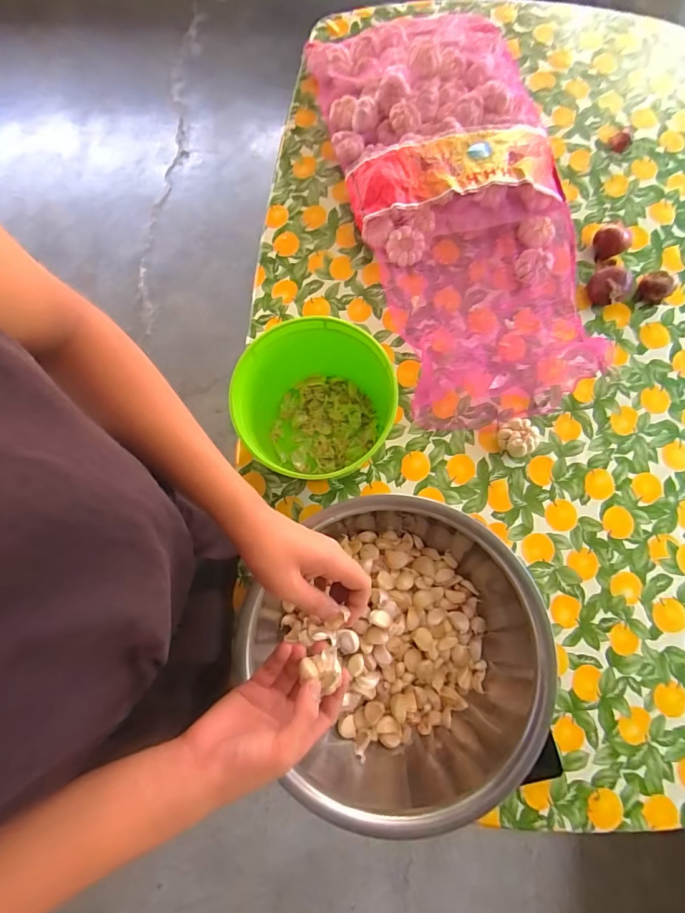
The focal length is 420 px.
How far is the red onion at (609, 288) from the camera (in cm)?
71.4
